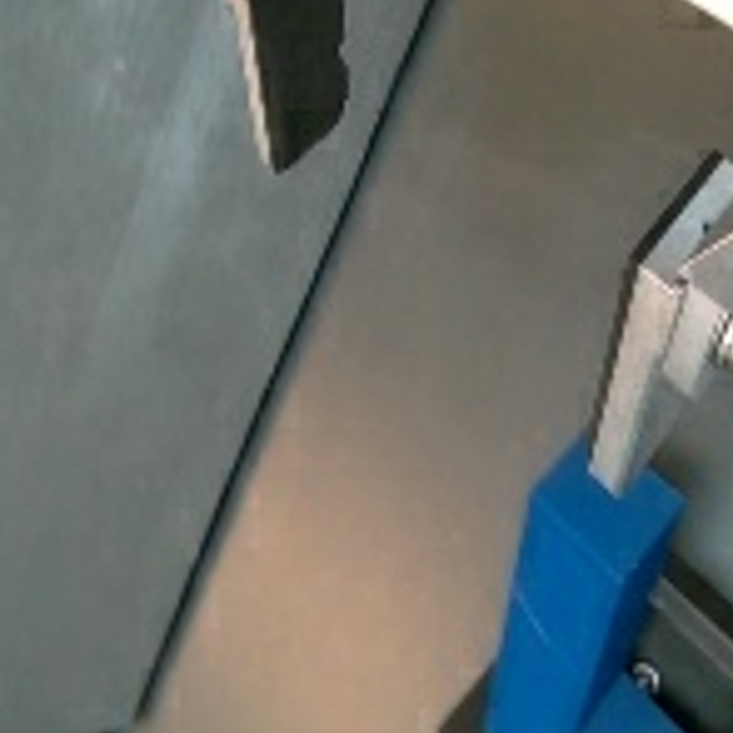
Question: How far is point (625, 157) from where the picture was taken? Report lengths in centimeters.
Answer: 29.4

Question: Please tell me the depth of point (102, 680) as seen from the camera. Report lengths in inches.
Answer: 15.5

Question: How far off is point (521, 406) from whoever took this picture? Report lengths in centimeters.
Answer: 30.7

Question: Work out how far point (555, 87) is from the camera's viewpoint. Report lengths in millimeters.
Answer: 313

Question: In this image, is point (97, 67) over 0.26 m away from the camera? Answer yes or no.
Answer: yes

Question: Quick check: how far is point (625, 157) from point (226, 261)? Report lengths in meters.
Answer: 0.175

